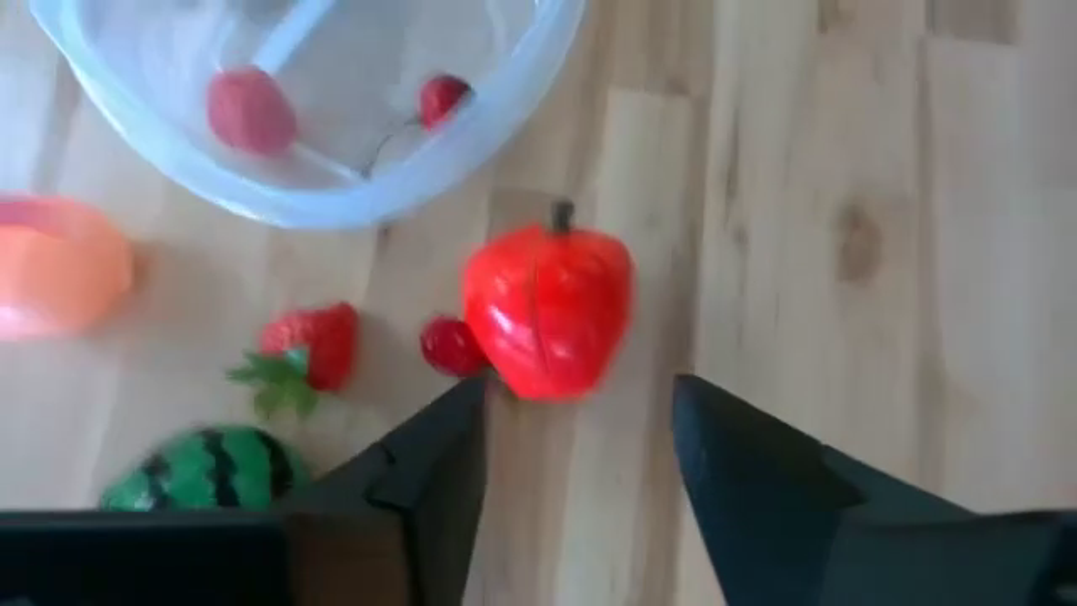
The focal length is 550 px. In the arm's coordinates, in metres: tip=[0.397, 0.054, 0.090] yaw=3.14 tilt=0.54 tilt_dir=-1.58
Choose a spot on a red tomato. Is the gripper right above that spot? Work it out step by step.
Red tomato: at (547, 312)
Spot straight below the gripper: (570, 409)
Error right in the image ≈ -0.009 m
Error up in the image ≈ 0.029 m
Image right, in the arm's axes = (cos(yaw), sin(yaw)) = (cos(3.14), sin(3.14)) = (-1.000, 0.002)
Image up, in the arm's axes = (-sin(yaw), cos(yaw)) = (-0.002, -1.000)
Move = error right · image right + error up · image up = -0.009 · (-1.000, 0.002) + 0.029 · (-0.002, -1.000) = (0.009, -0.029) m
Goal = tip + move = (0.397, 0.054) + (0.009, -0.029) = (0.406, 0.025) m
Length of the move = √(0.009² + (-0.029)²) = 0.030 m
Lined up (within 0.02 m)? 0.030 ≥ 0.02, so no
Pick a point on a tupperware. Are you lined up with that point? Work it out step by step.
Tupperware: at (504, 101)
Spot straight below the gripper: (570, 409)
Error right in the image ≈ -0.027 m
Error up in the image ≈ 0.127 m
Image right, in the arm's axes = (cos(yaw), sin(yaw)) = (cos(3.14), sin(3.14)) = (-1.000, 0.002)
Image up, in the arm's axes = (-sin(yaw), cos(yaw)) = (-0.002, -1.000)
Move = error right · image right + error up · image up = -0.027 · (-1.000, 0.002) + 0.127 · (-0.002, -1.000) = (0.027, -0.127) m
Goal = tip + move = (0.397, 0.054) + (0.027, -0.127) = (0.424, -0.073) m
Length of the move = √(0.027² + (-0.127)²) = 0.130 m
Lined up (within 0.02 m)? 0.130 ≥ 0.02, so no
